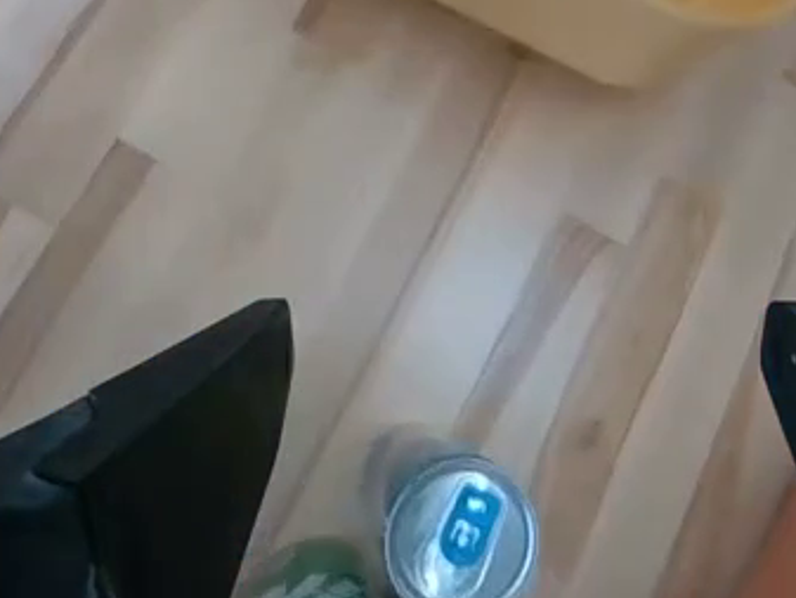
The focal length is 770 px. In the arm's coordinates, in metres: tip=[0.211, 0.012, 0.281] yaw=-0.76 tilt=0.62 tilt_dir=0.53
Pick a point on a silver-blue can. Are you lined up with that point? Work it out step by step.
Silver-blue can: at (461, 528)
Spot straight below the gripper: (375, 371)
Gap right in the picture ≈ 0.024 m
Gap up in the picture ≈ -0.057 m
Picture right, in the arm's axes = (cos(yaw), sin(yaw)) = (cos(-0.76), sin(-0.76)) = (0.725, -0.689)
Picture up, in the arm's axes = (-sin(yaw), cos(yaw)) = (0.689, 0.725)
Move = gap right × picture right + gap up × picture up = 0.024 × (0.725, -0.689) + (-0.057) × (0.689, 0.725) = (-0.022, -0.058) m
New position = tip + move = (0.211, 0.012) + (-0.022, -0.058) = (0.189, -0.046) m
Distance to move = √((-0.022)² + (-0.058)²) = 0.062 m
Lined up (within 0.02 m)? 0.062 ≥ 0.02, so no
